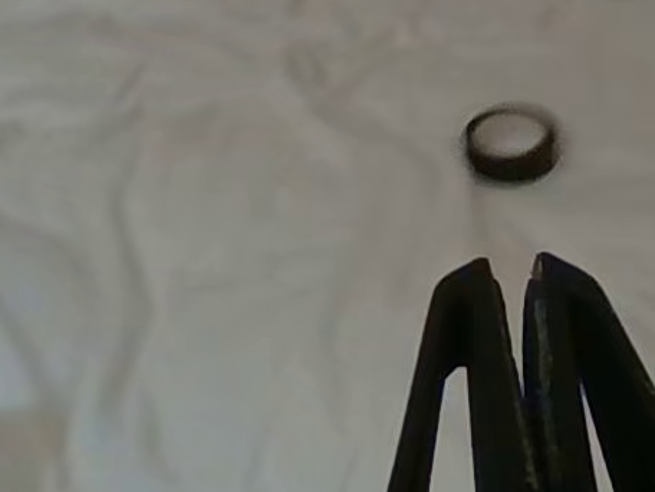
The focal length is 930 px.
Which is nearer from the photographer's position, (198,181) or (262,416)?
(262,416)

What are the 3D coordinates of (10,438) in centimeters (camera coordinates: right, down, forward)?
(-12.9, 8.0, 39.7)

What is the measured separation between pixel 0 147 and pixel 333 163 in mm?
197

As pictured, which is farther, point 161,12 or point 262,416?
point 161,12

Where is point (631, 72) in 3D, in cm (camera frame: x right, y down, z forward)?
(20.1, -11.5, 60.5)

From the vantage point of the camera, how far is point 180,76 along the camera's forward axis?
63.9 cm

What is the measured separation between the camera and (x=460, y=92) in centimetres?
59.7

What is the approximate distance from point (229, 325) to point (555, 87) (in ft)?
0.952

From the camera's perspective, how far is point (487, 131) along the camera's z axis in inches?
20.83

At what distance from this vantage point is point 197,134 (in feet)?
1.885

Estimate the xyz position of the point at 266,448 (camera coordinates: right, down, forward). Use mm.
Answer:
(-24, 81, 372)

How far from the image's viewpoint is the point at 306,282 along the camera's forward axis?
17.61 inches

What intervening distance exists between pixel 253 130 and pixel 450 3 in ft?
0.759

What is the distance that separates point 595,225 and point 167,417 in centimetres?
22.9

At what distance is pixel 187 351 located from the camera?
419 mm

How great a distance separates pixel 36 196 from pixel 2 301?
89 mm

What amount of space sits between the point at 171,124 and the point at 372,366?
25.3 centimetres

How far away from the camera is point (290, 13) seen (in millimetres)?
715

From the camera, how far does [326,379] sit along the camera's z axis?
1.294 feet

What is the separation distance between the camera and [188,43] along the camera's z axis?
26.77 inches
